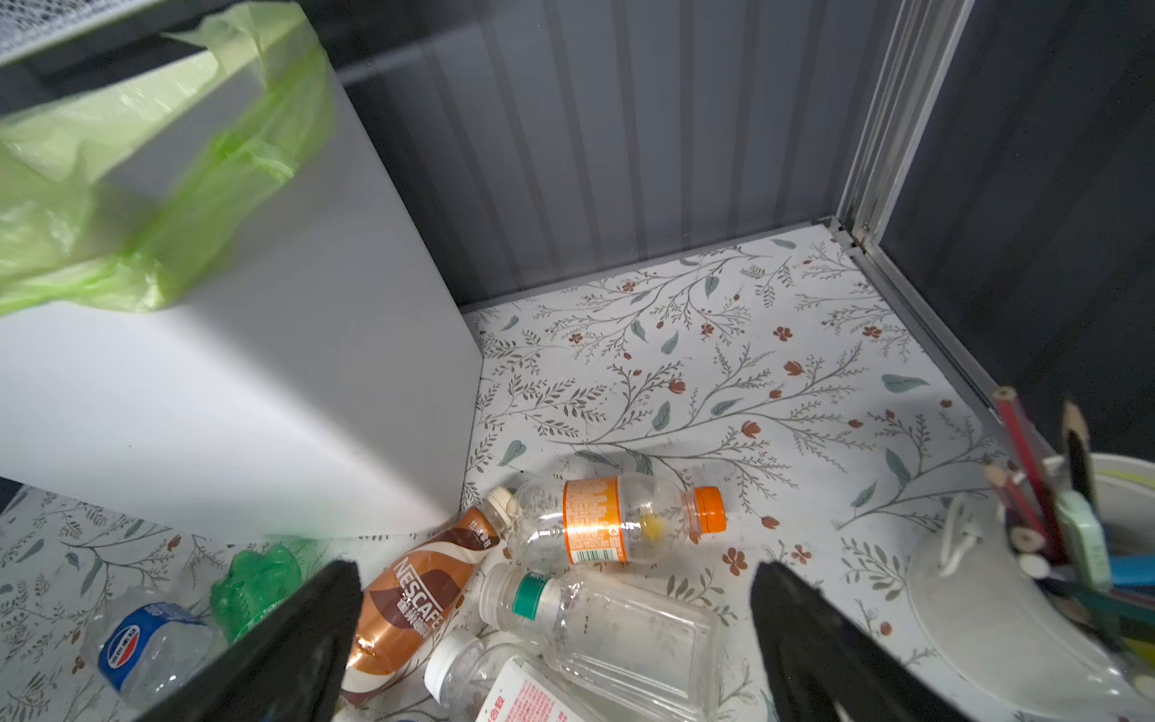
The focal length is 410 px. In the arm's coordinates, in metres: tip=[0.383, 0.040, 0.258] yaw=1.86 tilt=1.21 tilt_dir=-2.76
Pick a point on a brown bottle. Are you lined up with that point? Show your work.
Brown bottle: at (411, 597)
Going straight down, the gripper lands at: (632, 675)
Error right in the image: about -0.152 m
Error up in the image: about 0.047 m
Image right, in the arm's axes = (cos(yaw), sin(yaw)) = (cos(1.86), sin(1.86)) = (-0.285, 0.958)
Image up, in the arm's axes = (-sin(yaw), cos(yaw)) = (-0.958, -0.285)
Move = error right * image right + error up * image up = -0.152 * (-0.285, 0.958) + 0.047 * (-0.958, -0.285) = (-0.002, -0.159) m
Target = tip + move = (0.383, 0.040) + (-0.002, -0.159) = (0.381, -0.119) m
Distance to move = sqrt((-0.002)^2 + (-0.159)^2) = 0.159 m
Lined up (within 0.02 m)? 0.159 >= 0.02, so no
